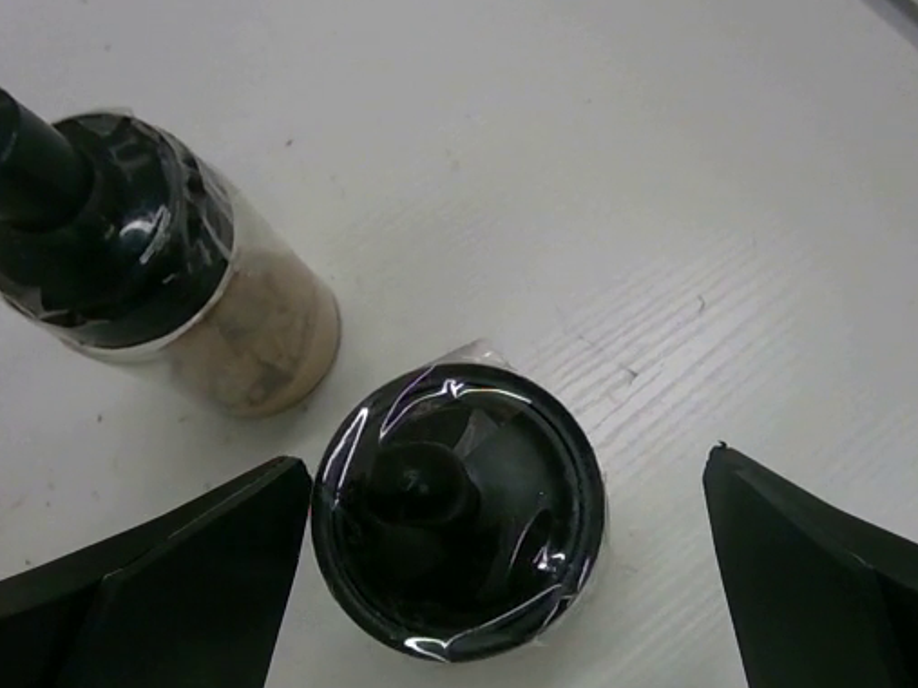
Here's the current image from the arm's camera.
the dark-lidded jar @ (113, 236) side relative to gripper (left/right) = left
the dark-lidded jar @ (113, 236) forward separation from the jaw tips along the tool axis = 2.1 in
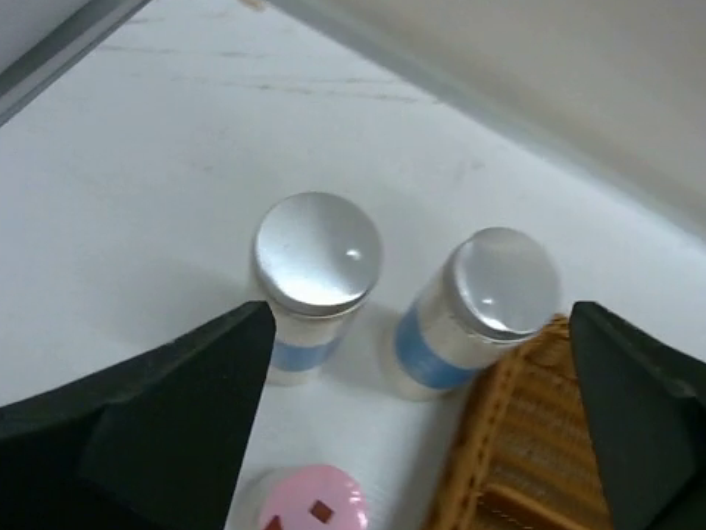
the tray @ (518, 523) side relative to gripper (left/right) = right
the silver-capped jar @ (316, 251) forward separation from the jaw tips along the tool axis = 3.2 in
